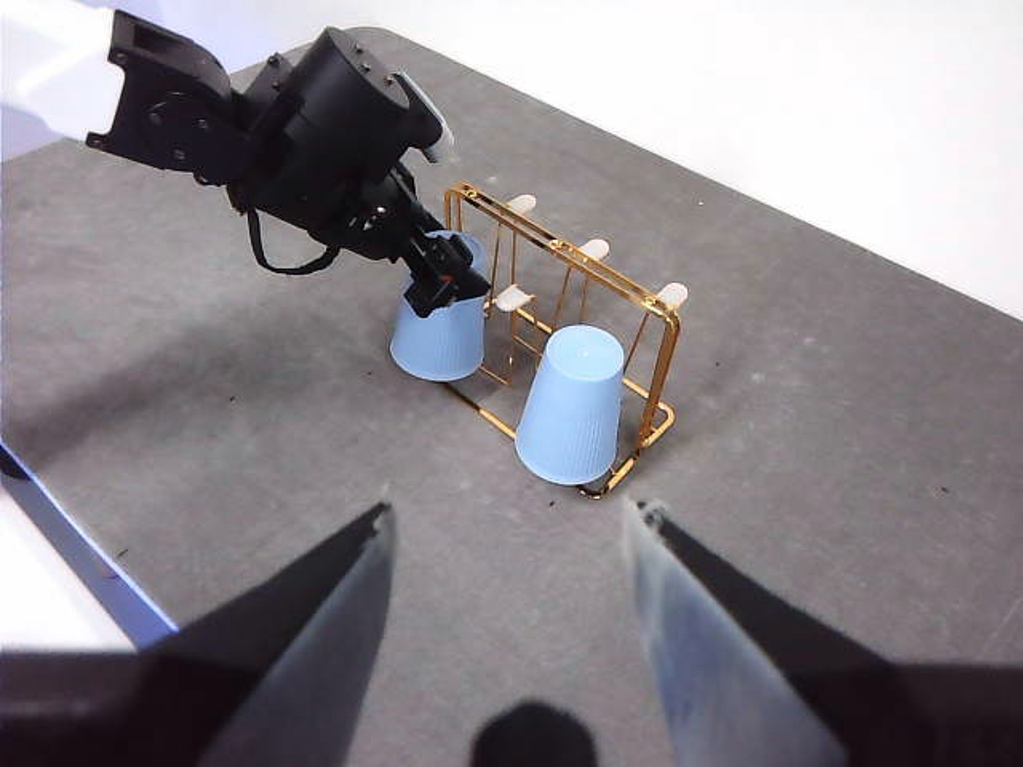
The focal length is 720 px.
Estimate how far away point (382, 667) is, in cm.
49.8
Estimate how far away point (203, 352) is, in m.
0.664
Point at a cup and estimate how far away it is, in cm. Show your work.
Position in the image: (566, 435)
Edge pixels: (552, 482), (603, 330)
Size in pixels = sqrt((603 - 552)**2 + (482 - 330)**2) = 160 px
Real size ~ 12.6 cm
Depth = focal length * real size / size in pixels = 720 * 12.6 / 160 = 56.7 cm
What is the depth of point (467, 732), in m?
0.477
